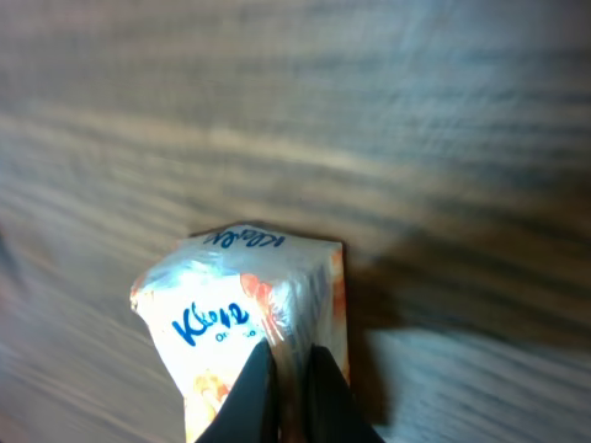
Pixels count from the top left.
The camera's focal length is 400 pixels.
I'm wondering how far the spot at (42,340) is from the spot at (44,346). In mm, please. Tell me briefly. ~4 millimetres
Find the real distance, not the image one, between the spot at (582,255) and the spot at (56,364). In mm, please. Tell me briefly. Best guess: 257 millimetres.
In three-dimensional space, how far apart are the spot at (552,252) and the packet at (240,308) (mm)? Tell me briefly. Not visible? Then just say "null". Around 63 millimetres, point to point.
